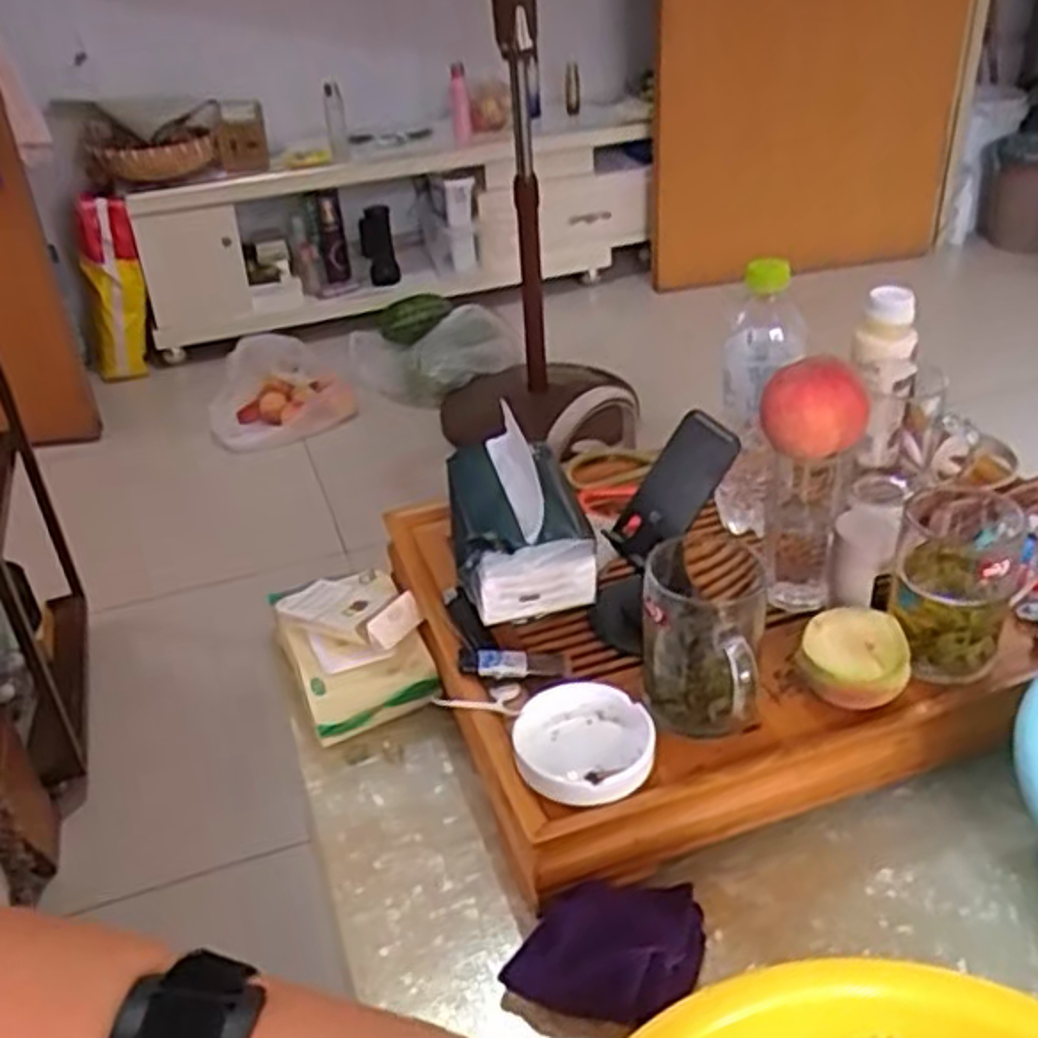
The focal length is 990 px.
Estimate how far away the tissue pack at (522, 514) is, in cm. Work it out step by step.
Endpoints: (503, 402), (559, 612)
Actual size ≈ 16.6 cm
Apparent size = sqrt((559 - 503)^2 + (612 - 402)^2) = 217 px
Distance = focal length * actual size / apparent size = 990 * 16.6 / 217 = 75.7 cm
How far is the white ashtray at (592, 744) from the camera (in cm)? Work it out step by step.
Endpoints: (511, 744), (656, 744)
Actual size ≈ 9.2 cm
Apparent size = 656 - 511 = 145 px
Distance = focal length * actual size / apparent size = 990 * 9.2 / 145 = 62.8 cm
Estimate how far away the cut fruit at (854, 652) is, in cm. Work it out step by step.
Endpoints: (796, 658), (911, 658)
Actual size ≈ 7.6 cm
Apparent size = 911 - 796 = 115 px
Distance = focal length * actual size / apparent size = 990 * 7.6 / 115 = 65.4 cm
